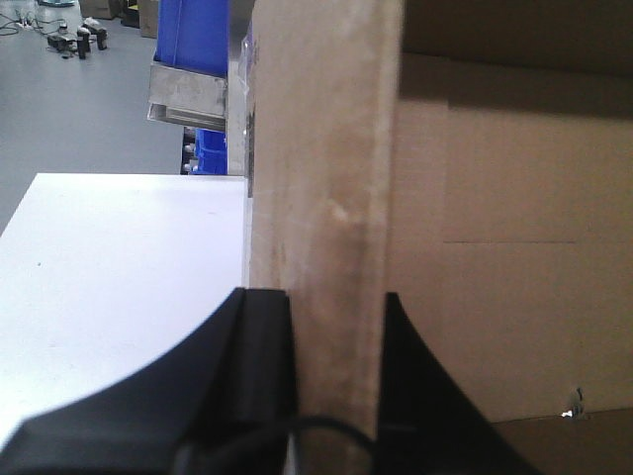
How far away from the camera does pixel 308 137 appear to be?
0.102 metres

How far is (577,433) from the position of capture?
1.170 ft

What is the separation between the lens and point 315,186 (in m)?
0.092

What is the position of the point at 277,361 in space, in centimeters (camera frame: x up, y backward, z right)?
(-2.7, -8.9, -0.5)

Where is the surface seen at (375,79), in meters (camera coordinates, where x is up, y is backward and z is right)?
(0.020, -0.073, 0.011)

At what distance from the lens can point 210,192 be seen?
874 millimetres

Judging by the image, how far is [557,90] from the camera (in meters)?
0.370

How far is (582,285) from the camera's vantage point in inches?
14.69

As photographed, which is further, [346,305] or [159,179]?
[159,179]

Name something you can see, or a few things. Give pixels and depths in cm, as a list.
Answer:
- box (495,317): 35.5 cm

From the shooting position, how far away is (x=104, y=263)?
673mm

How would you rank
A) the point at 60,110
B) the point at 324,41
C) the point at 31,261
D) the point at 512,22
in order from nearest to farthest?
the point at 324,41
the point at 512,22
the point at 31,261
the point at 60,110

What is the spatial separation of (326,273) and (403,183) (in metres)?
0.284

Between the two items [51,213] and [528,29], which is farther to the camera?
[51,213]

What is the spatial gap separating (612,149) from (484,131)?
12.1cm

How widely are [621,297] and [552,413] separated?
0.107m

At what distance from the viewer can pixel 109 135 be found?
249.8cm

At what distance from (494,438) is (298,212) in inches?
2.21
